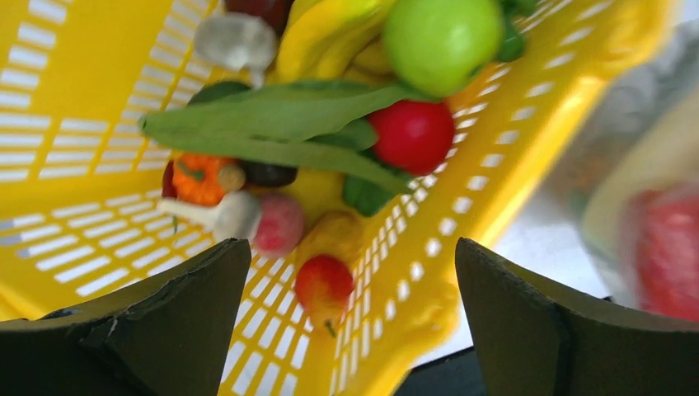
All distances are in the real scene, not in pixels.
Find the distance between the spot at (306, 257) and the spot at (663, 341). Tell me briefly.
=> About 34.1 centimeters apart.
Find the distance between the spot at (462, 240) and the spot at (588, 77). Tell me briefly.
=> About 10.2 centimeters apart.
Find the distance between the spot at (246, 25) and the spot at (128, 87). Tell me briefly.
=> About 12.1 centimeters apart.
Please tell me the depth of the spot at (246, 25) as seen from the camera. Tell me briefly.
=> Around 32.3 centimeters.
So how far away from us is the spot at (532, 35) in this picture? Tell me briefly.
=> Maybe 25.8 centimeters.
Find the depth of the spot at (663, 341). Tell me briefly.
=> About 4.7 centimeters.
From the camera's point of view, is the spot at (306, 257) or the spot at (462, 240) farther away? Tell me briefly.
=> Looks like the spot at (306, 257).
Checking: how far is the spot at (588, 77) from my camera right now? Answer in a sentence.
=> Its depth is about 16.2 centimeters.
